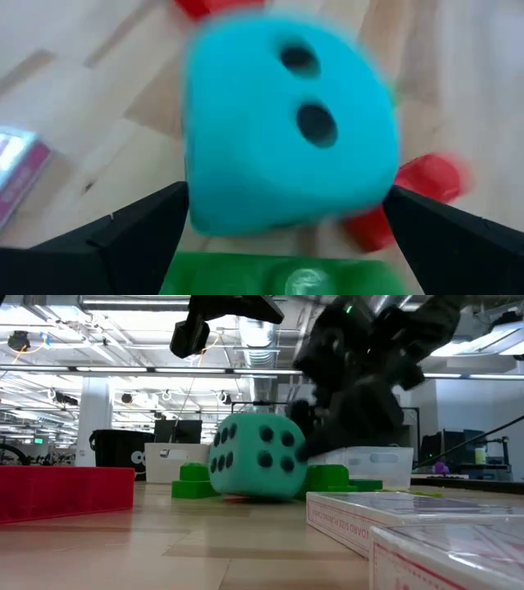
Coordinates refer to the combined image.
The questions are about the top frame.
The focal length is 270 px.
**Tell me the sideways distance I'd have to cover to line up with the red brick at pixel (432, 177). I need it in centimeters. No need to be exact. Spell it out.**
right: eight centimetres

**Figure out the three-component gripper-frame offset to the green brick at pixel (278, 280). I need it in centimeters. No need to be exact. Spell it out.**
left: zero centimetres; down: three centimetres; back: two centimetres

